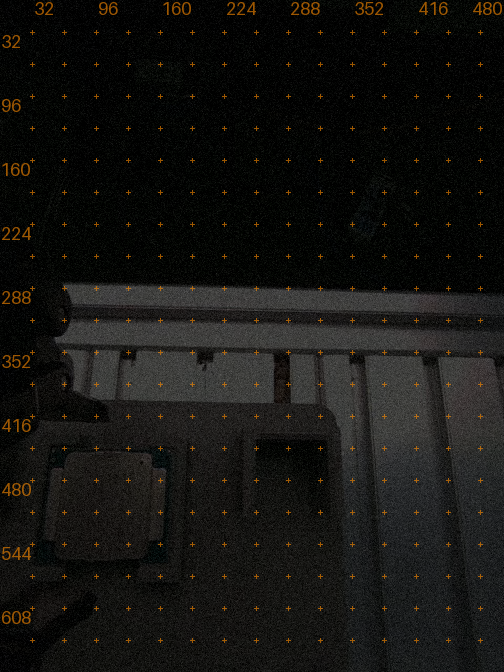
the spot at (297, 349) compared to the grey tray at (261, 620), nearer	the grey tray at (261, 620)
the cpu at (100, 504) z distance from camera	0.175 m
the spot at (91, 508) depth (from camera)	0.174 m
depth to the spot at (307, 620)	0.164 m
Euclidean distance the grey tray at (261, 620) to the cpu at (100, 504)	0.080 m
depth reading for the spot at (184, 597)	0.165 m
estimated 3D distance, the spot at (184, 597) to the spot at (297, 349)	0.126 m
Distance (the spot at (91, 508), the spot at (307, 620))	0.098 m
